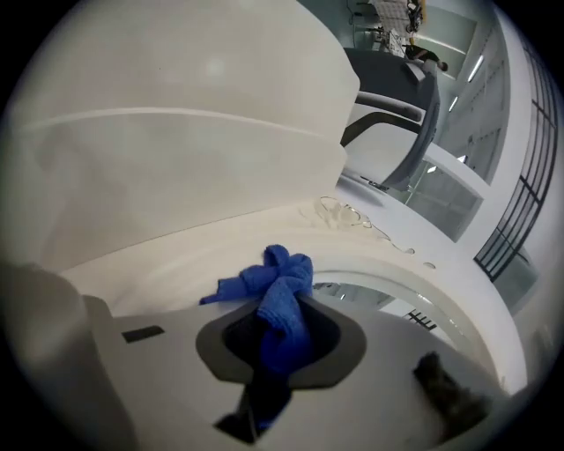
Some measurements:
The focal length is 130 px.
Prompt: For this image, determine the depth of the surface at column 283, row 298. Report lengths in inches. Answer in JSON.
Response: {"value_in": 3.4}

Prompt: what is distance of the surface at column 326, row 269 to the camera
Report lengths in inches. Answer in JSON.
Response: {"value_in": 6.4}

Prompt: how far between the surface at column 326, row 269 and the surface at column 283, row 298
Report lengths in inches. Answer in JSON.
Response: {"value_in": 3.7}

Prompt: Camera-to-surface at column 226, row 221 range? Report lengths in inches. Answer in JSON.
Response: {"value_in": 6.5}

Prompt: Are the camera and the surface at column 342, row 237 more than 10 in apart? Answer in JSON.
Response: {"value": false}

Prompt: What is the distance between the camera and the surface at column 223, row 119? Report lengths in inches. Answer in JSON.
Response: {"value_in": 4.2}

